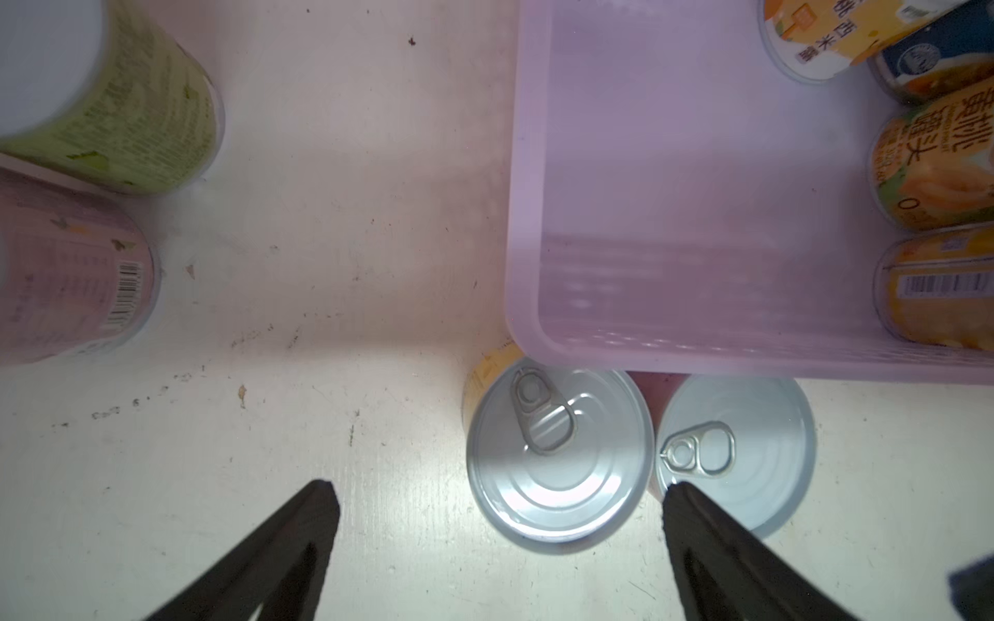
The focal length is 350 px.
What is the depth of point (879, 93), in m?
0.227
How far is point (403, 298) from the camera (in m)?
0.185
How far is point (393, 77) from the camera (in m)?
0.185
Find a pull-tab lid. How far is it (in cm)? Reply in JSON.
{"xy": [560, 430], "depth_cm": 14.0}
